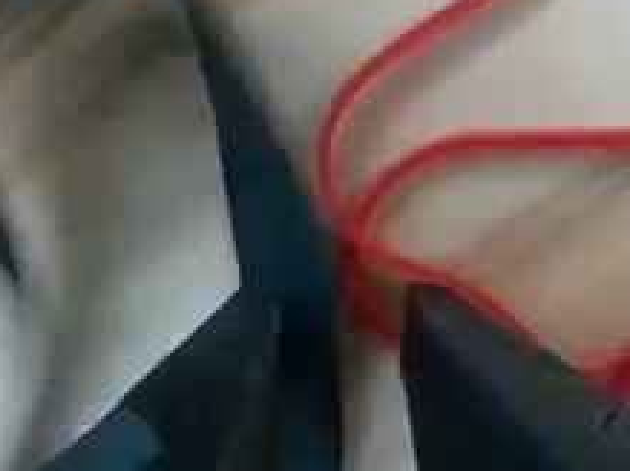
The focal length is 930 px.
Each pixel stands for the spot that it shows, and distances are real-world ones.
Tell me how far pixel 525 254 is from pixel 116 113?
0.169 ft

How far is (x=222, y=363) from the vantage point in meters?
0.082

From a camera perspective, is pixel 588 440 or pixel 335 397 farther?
pixel 335 397

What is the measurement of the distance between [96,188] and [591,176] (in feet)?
0.194

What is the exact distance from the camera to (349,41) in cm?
10.5

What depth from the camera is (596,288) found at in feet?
0.357

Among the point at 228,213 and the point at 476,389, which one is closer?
the point at 476,389

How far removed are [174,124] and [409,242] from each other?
0.032m

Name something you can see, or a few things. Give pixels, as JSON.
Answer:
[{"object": "black band", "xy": [268, 196]}]

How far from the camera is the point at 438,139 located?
0.107 meters

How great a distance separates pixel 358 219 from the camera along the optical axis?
11.0 centimetres

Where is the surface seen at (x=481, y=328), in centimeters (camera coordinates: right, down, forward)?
(1.6, 0.9, 9.3)

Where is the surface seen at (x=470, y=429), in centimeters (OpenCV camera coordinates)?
(1.3, 1.6, 8.1)

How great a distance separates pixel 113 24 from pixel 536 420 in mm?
68

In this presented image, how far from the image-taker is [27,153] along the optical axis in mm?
116

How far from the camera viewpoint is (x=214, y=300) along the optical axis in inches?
4.61

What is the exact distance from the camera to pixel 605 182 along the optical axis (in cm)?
10.5
